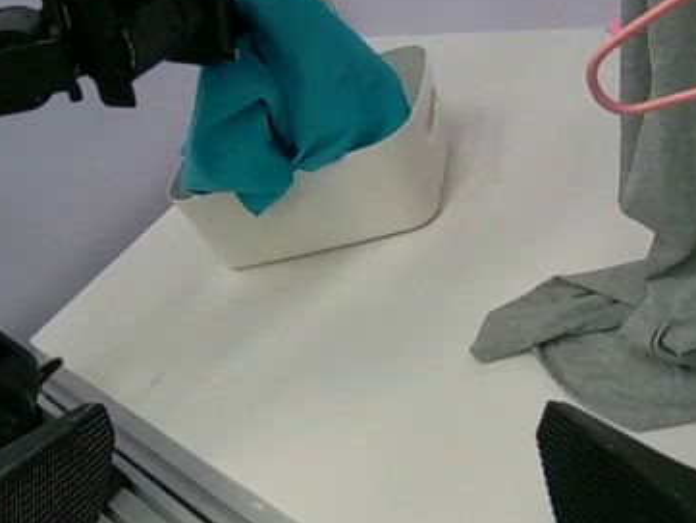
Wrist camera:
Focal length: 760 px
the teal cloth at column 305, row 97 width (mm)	189
